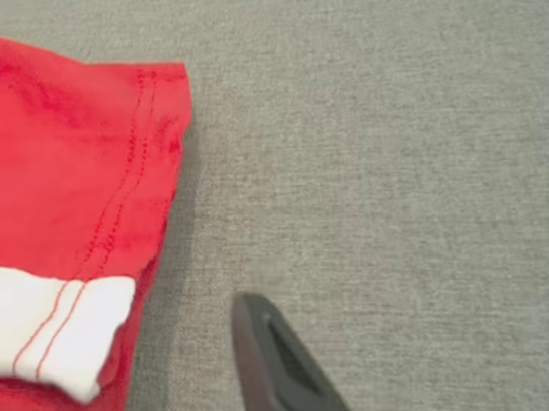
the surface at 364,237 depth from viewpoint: 20.2 cm.
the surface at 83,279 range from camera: 14.4 cm.
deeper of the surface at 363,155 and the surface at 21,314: The surface at 363,155.
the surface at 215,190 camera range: 21.5 cm.
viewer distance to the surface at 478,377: 17.2 cm.
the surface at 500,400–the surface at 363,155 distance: 9.0 cm.
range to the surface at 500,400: 16.8 cm.
